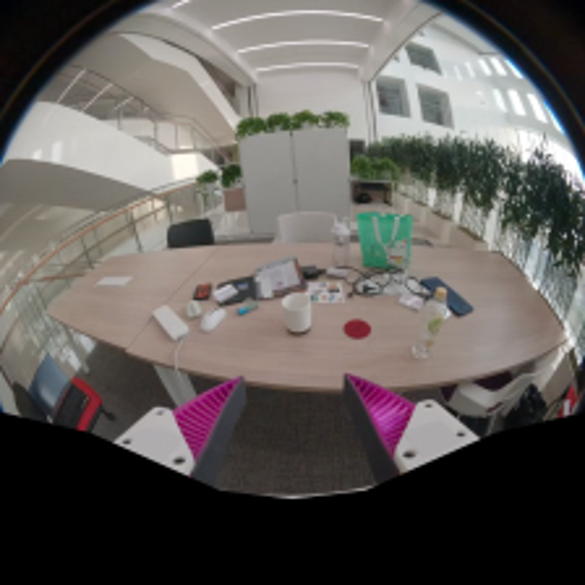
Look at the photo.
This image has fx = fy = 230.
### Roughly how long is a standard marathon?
About 42.2 kilometres

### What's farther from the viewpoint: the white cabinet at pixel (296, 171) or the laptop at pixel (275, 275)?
The white cabinet is the more distant one.

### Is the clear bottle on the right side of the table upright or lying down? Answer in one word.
Upright

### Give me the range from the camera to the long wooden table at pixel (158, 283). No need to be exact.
Roughly 1103 mm.

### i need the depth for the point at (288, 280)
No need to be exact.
Approximately 959 mm.

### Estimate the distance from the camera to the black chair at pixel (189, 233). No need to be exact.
Approximately 1822 mm.

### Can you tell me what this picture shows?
A gripper with two pink-lined fingers faces a wooden table scattered with a mug, a bottle, a green bag, cables and other small items, in a bright indoor space with plants.

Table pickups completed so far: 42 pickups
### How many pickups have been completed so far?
42 pickups

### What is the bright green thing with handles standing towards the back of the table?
It is a green carry bag.

